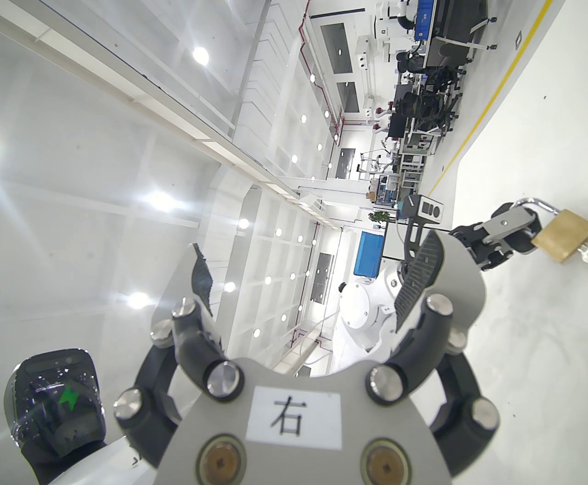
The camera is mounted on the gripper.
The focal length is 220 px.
Question: Can you tell if the surface at [134, 341] is closer to the camera than the surface at [233, 80]? (Y/N)
Answer: Y

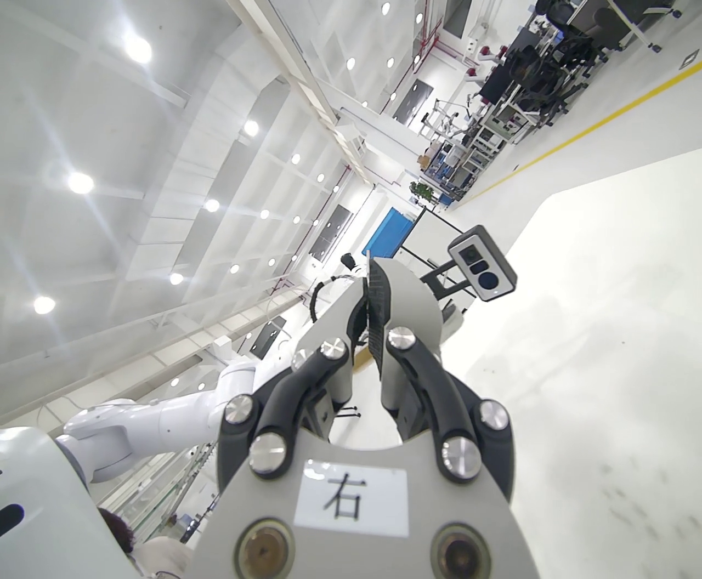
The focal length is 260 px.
Question: Can you tell if the surface at [152, 215] is closer to the camera than the surface at [227, 39]? (Y/N)
Answer: N

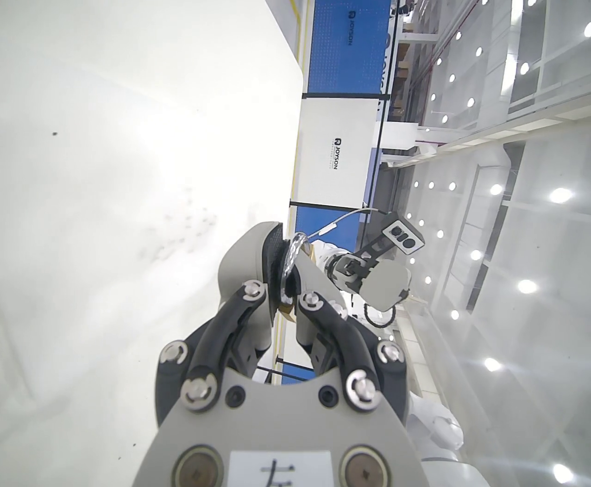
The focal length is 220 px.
Question: Can you tell if the surface at [506, 113] is closer to the camera than the surface at [77, 135]? (Y/N)
Answer: N

